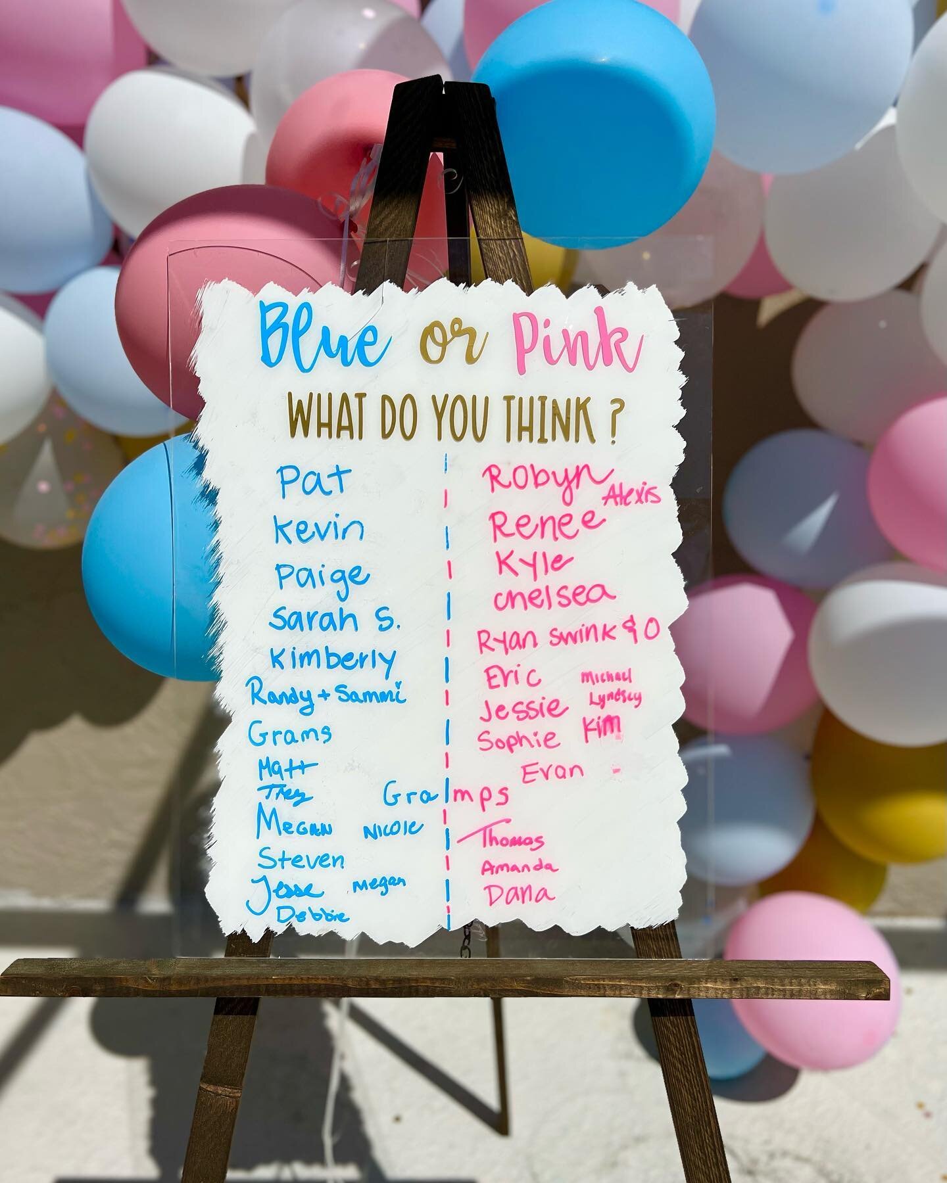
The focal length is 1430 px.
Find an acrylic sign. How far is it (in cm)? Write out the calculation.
Location: (445, 607)
Edges: (436, 285), (455, 924)
Size in pixels = √((455 − 436)² + (924 − 285)²) = 639 px
True size ≈ 53.7 cm
Depth = focal length × true size ÷ size in pixels = 1430 × 53.7 ÷ 639 = 120.2 cm
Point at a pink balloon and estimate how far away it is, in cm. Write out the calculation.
Location: (207, 255)
Edges: (122, 343), (307, 199)
Size in pixels = √((307 − 122)² + (343 − 199)²) = 234 px
True size ≈ 20.8 cm
Depth = focal length × true size ÷ size in pixels = 1430 × 20.8 ÷ 234 = 127.1 cm
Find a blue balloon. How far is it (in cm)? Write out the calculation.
Location: (155, 563)
Edges: (150, 449), (162, 677)
Size in pixels = √((162 − 150)² + (677 − 449)²) = 228 px
True size ≈ 20.0 cm
Depth = focal length × true size ÷ size in pixels = 1430 × 20.0 ÷ 228 = 125.4 cm
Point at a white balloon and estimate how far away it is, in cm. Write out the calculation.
Location: (849, 223)
Edges: (778, 267), (911, 185)
Size in pixels = √((911 − 778)² + (267 − 185)²) = 156 px
True size ≈ 18.3 cm
Depth = focal length × true size ÷ size in pixels = 1430 × 18.3 ÷ 156 = 167.8 cm
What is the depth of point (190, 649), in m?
1.243
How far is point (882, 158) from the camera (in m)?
1.651
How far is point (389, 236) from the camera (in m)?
1.208
